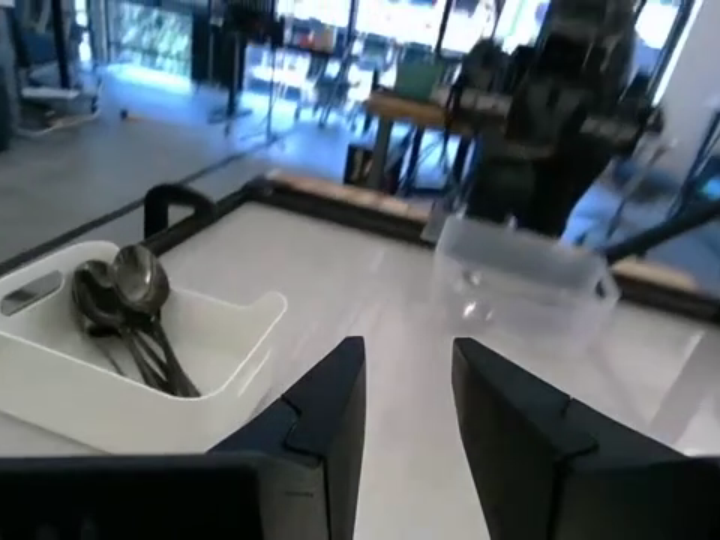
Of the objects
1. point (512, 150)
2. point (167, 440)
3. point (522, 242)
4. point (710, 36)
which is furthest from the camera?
point (710, 36)

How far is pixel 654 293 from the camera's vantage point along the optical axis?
70.8cm

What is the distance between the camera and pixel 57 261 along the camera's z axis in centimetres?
39.6

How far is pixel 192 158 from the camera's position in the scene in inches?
118.42

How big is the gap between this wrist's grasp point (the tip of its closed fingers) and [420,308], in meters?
0.48

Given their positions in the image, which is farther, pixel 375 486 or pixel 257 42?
pixel 257 42

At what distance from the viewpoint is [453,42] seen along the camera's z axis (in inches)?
118.39

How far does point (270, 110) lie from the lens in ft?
11.86

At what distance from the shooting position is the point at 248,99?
361.9 cm

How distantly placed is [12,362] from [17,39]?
11.462 feet

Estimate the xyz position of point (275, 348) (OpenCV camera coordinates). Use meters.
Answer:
(-0.068, 0.063, 0.390)

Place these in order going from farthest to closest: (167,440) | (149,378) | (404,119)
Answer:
(404,119)
(149,378)
(167,440)

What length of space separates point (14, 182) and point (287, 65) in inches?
75.15

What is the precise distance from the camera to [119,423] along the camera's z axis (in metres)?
0.32

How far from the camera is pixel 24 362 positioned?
321 millimetres

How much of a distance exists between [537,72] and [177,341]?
16.78 inches

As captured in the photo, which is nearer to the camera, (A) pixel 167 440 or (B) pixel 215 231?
(A) pixel 167 440

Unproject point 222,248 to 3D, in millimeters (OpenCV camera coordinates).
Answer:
(-176, -28, 626)

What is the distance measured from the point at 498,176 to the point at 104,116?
371.5cm

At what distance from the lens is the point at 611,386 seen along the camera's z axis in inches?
19.84

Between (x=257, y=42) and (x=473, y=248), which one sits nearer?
(x=473, y=248)

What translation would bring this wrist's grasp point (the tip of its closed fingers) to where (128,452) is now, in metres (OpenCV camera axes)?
(-0.172, 0.106, 0.225)

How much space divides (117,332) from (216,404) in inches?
6.52

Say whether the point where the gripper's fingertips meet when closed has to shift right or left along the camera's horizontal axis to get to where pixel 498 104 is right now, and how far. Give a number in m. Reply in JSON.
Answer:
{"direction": "right", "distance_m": 0.127}

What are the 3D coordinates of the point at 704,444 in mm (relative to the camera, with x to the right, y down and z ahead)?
(321, 163, 443)

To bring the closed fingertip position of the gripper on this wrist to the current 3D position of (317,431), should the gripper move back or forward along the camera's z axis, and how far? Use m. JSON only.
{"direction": "back", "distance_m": 0.045}

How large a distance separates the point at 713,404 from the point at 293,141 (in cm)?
330.4
